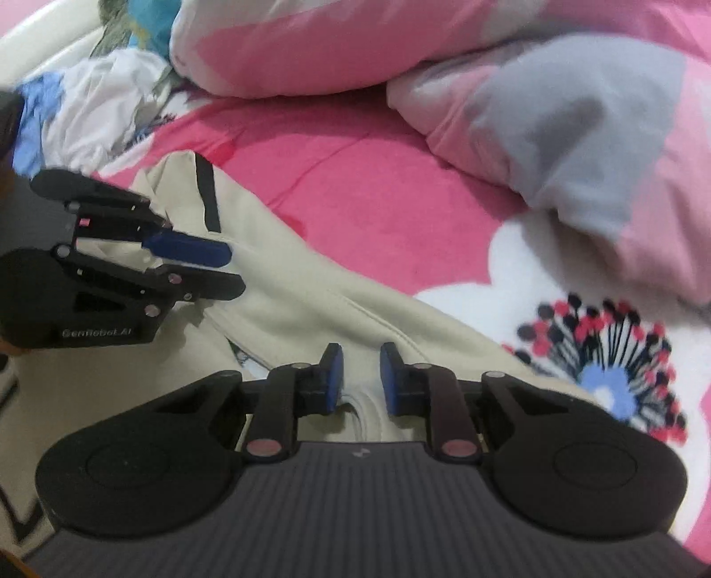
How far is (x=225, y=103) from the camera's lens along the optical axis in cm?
32.7

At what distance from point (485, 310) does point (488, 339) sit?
0.144 feet

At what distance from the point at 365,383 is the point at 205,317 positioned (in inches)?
3.79

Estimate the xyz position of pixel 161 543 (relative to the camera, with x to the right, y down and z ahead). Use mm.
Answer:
(-30, 37, 32)

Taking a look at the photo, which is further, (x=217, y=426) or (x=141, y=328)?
(x=141, y=328)

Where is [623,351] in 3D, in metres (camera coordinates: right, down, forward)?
(0.162, 0.036, 0.157)

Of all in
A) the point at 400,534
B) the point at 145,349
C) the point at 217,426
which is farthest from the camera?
the point at 145,349

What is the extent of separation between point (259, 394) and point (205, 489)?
4.4 cm

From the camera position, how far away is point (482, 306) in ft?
0.624

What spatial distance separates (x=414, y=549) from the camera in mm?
37

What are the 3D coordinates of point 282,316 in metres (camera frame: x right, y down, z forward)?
(-0.040, 0.011, 0.162)

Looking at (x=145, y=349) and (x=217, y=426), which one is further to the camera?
(x=145, y=349)

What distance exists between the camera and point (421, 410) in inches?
3.81

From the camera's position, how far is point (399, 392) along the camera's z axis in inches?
3.83

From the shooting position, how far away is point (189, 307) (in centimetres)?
17.3

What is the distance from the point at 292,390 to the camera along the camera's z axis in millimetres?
86

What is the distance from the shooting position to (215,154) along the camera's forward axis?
297 mm

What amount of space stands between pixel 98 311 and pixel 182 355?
5.5 cm

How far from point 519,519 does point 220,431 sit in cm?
6.6

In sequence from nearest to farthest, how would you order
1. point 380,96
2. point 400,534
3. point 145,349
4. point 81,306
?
point 400,534
point 81,306
point 145,349
point 380,96

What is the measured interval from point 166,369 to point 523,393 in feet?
0.570

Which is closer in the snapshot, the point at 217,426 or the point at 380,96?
the point at 217,426

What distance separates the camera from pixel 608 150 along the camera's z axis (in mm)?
121
